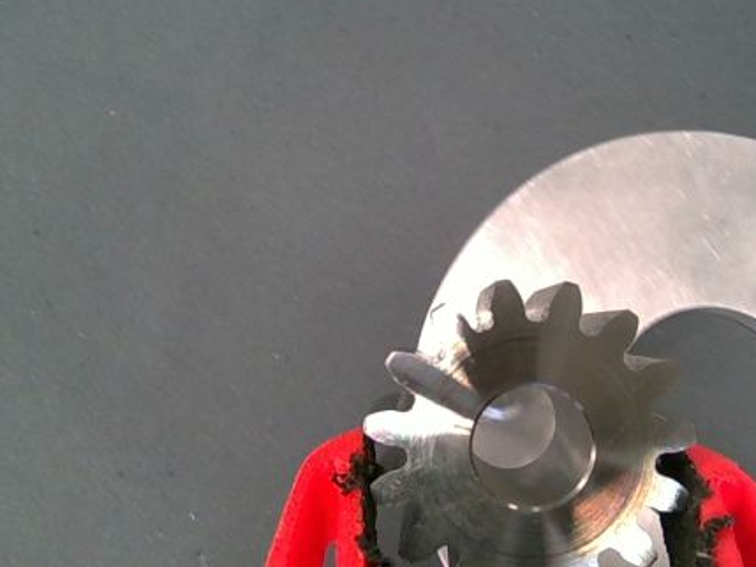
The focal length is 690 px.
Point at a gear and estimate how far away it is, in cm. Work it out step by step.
Position in the image: (529, 479)
Edge pixels: (400, 543), (663, 361)
Span in the image = √((663 − 400)² + (543 − 361)²) = 320 px
Real span ≈ 4.0 cm
Depth = focal length × real span / span in the image = 690 × 4.0 / 320 = 8.6 cm
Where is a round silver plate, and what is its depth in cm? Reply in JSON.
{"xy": [670, 224], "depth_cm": 15.3}
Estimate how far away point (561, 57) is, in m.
0.166
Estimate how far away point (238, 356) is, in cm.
14.7
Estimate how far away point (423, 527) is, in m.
0.083
